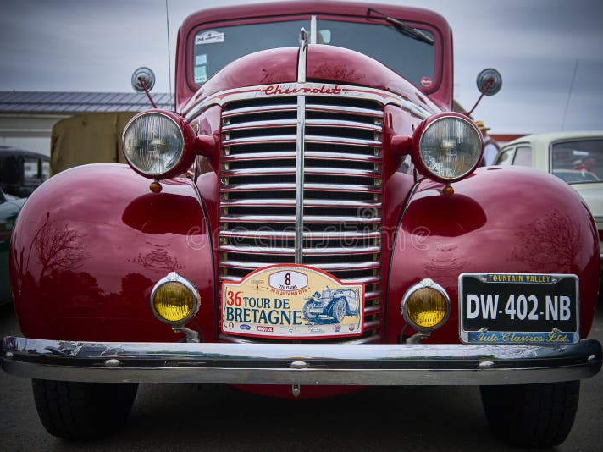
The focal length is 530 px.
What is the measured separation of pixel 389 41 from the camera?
362 centimetres

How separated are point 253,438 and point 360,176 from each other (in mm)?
1275

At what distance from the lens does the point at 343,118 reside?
2.18 m

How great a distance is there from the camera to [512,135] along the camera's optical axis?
2959 centimetres

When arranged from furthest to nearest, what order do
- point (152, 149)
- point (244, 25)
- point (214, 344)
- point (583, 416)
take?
point (244, 25)
point (583, 416)
point (152, 149)
point (214, 344)

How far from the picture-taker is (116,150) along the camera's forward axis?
6.61 m

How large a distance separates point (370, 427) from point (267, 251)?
1080mm

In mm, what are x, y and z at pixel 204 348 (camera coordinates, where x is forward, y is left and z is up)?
(1775, 324, -409)

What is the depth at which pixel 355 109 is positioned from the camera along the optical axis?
2177 mm

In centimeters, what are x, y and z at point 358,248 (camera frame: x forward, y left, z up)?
(209, -23, -9)

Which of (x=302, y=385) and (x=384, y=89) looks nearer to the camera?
(x=302, y=385)

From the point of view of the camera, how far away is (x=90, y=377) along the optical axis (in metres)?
1.83

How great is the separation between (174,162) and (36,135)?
25517 mm

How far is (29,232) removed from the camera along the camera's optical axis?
206cm

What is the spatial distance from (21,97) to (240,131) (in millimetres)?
30076

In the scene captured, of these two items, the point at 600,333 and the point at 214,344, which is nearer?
the point at 214,344

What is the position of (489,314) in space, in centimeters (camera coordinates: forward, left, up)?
(190, -68, -32)

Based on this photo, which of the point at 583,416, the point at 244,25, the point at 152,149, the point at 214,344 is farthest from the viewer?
the point at 244,25

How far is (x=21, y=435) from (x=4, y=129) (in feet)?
85.7

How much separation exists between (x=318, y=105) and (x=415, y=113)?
65cm

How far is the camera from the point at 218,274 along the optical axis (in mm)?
2083

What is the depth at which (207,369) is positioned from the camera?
5.82 ft

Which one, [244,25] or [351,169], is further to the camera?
[244,25]
